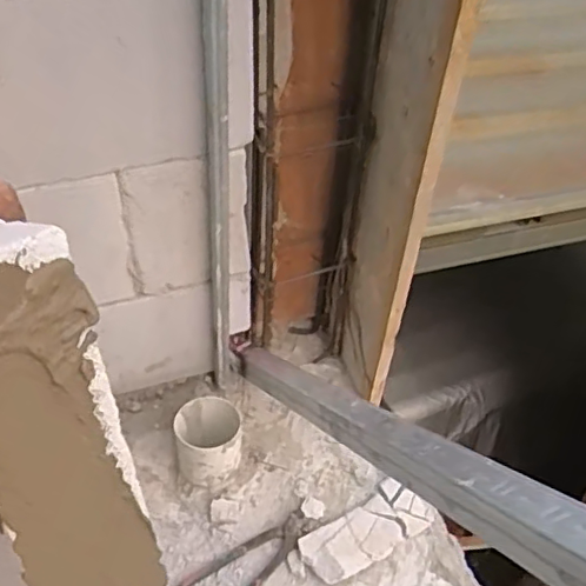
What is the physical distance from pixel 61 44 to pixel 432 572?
77.6 cm

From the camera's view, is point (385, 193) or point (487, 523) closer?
point (487, 523)

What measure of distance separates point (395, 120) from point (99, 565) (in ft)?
1.843

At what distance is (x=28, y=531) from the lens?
33.3 cm

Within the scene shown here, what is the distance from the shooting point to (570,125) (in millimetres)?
1542

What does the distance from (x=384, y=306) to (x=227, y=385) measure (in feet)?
0.974

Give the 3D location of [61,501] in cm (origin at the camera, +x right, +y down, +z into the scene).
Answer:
(-11.7, 10.6, 34.4)

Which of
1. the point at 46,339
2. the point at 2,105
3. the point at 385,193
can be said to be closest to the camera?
the point at 46,339

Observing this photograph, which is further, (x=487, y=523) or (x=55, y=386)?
(x=487, y=523)

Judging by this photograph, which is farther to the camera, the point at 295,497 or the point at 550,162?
the point at 550,162

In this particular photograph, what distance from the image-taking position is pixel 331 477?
39.80 inches

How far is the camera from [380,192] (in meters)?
0.860

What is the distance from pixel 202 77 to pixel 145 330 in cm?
38.1

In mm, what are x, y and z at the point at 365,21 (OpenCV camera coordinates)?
(76, -286, 745)

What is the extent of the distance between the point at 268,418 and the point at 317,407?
37.7 centimetres

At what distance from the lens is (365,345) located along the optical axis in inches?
40.15

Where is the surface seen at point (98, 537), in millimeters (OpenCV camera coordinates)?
(-105, 132, 366)

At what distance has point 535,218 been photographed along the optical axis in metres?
1.332

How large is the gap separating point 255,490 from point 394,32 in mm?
633

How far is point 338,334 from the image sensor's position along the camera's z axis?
1109mm

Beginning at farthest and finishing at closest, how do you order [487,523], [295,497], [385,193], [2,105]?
[295,497] > [385,193] > [2,105] > [487,523]

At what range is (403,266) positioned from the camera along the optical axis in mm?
907

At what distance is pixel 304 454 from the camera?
1036 mm
